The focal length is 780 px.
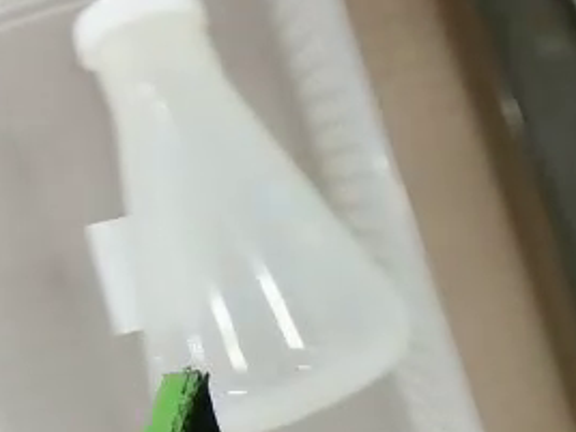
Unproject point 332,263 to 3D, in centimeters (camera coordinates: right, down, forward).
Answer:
(1.6, 1.7, 28.6)

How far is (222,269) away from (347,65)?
8.6cm

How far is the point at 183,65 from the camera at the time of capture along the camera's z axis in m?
0.291

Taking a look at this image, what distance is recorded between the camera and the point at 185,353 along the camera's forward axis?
263 millimetres

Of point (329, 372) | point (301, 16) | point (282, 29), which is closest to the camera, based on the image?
point (329, 372)

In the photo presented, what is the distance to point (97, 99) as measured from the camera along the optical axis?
0.337m

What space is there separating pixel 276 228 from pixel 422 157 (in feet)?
0.347

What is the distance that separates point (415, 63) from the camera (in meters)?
0.358

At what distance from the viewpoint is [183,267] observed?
270 mm

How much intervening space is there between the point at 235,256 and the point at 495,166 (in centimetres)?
15.3

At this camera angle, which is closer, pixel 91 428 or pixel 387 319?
pixel 387 319

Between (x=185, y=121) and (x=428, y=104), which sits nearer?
(x=185, y=121)

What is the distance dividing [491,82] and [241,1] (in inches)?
4.93

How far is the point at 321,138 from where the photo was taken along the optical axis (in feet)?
1.098

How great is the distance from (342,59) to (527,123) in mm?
114

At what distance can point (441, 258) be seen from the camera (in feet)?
1.188

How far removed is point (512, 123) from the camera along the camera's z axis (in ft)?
1.148

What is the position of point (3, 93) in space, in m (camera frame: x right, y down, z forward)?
(-0.129, -0.053, 0.331)

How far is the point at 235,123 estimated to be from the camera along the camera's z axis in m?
0.291

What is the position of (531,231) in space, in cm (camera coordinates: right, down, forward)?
(11.8, 0.8, 36.5)

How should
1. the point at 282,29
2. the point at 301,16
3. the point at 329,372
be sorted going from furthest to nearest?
the point at 282,29, the point at 301,16, the point at 329,372

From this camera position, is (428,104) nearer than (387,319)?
No

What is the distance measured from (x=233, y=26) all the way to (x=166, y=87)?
0.070 m
